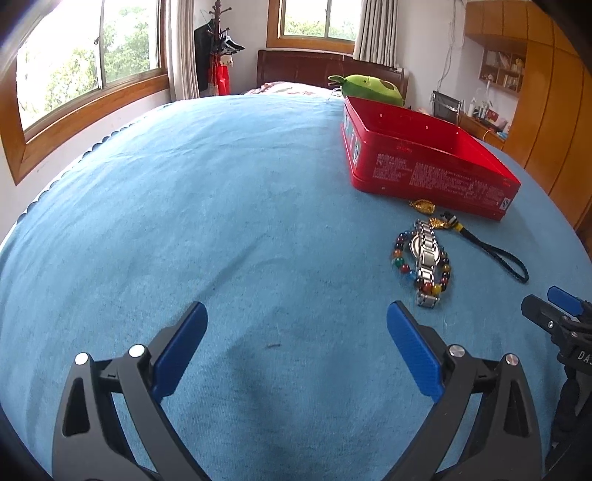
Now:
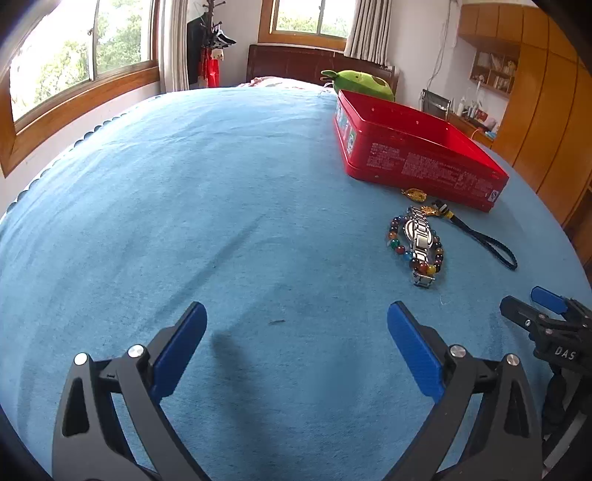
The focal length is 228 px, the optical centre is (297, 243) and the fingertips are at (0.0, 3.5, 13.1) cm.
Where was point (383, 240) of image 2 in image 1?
[388, 259]
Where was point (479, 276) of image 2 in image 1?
[487, 292]
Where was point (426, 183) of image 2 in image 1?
[435, 193]
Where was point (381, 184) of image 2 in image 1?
[388, 196]
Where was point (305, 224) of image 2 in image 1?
[306, 243]
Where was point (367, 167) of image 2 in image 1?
[373, 179]
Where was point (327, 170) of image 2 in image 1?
[332, 183]
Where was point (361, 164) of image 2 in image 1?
[367, 176]
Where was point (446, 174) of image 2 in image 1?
[455, 183]
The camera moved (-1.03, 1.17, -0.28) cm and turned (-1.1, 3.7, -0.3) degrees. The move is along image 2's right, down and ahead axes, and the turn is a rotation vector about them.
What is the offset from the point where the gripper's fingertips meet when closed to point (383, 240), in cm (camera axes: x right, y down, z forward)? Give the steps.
Same point in image 1: (388, 259)
Lens distortion: small
With the camera's turn undone = (388, 259) rotated by (1.1, -3.7, 0.3) degrees = (371, 255)
Shift in y = 255 − 240 = 15 px
Pixels from centre = 255 − 243 = 12 px
Depth = (focal length × move down − pixels from centre × move ahead) ÷ shift = (228 × 1.17 − 12 × (-0.28)) ÷ 15 = (266.76 − (-3.36)) ÷ 15 = 270.12 ÷ 15 = 18.0 cm
Right of the camera ≈ 7.2 cm
Down from the camera ≈ -0.2 cm
Offset = (right, down, depth) − fingertips = (7.2, -0.2, 18.0) − (0.0, 3.5, 13.1) = (7.2, -3.7, 4.9) cm
If I closed now, would that point be between the fingertips? no
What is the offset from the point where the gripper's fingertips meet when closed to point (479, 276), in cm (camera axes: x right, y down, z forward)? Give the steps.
Same point in image 1: (487, 292)
Lens distortion: too large to triangulate
Estimated depth ≈ 16.9 cm
Right of the camera ≈ 17.8 cm
Down from the camera ≈ 3.2 cm
Offset = (right, down, depth) − fingertips = (17.8, 3.2, 16.9) − (0.0, 3.5, 13.1) = (17.8, -0.3, 3.8) cm
If I closed now, would that point be between the fingertips? no
